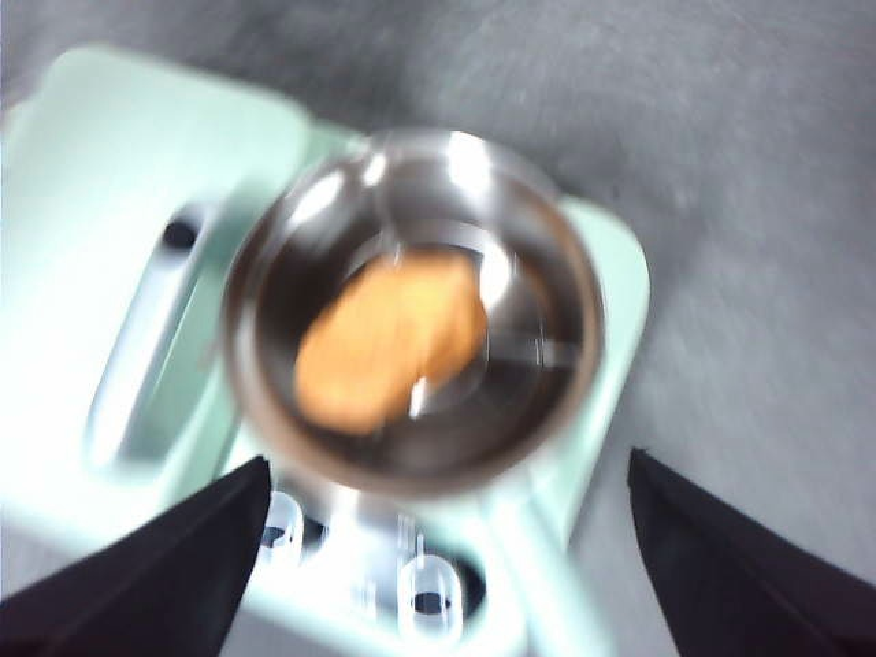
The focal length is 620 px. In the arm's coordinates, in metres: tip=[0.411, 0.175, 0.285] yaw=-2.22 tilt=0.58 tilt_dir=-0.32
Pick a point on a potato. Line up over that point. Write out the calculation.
Potato: pixel (392, 338)
Spot straight below the gripper: (508, 458)
Gap right in the image ≈ -0.046 m
Gap up in the image ≈ 0.046 m
Image right, in the arm's axes = (cos(yaw), sin(yaw)) = (cos(-2.22), sin(-2.22)) = (-0.605, -0.797)
Image up, in the arm's axes = (-sin(yaw), cos(yaw)) = (0.797, -0.605)
Move = gap right × image right + gap up × image up = -0.046 × (-0.605, -0.797) + 0.046 × (0.797, -0.605) = (0.064, 0.009) m
Goal = tip + move = (0.411, 0.175) + (0.064, 0.009) = (0.475, 0.184) m
Length of the move = √(0.064² + 0.009²) = 0.065 m
Lined up before the move (within 0.02 m)? 0.065 ≥ 0.02, so no
